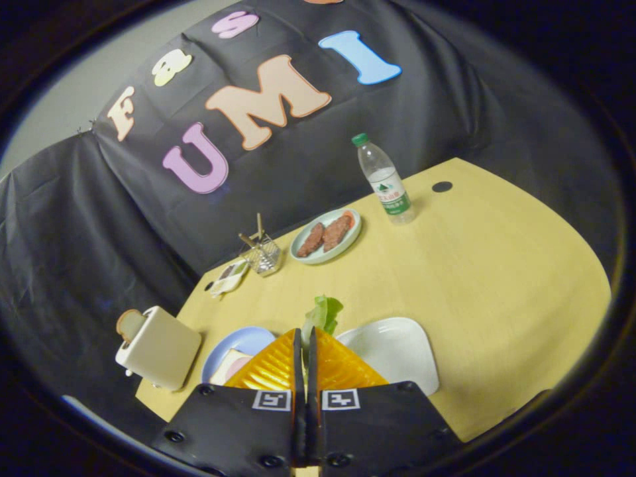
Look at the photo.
What's the distance from my viewpoint to the spot at pixel column 175, row 121? Reply in plain English.
From the look of it, the spot at pixel column 175, row 121 is 66.1 cm from the camera.
How far away from the viewer does the spot at pixel column 176, row 326 sit? Reply in plain English.
The distance between the lens and the spot at pixel column 176, row 326 is 42.7 cm.
Find the depth of the spot at pixel column 197, row 346. Reply in plain English.
The spot at pixel column 197, row 346 has a depth from the camera of 44.7 cm.
So is the spot at pixel column 452, row 274 further from the camera than 50 cm, would you say? (yes/no)
no
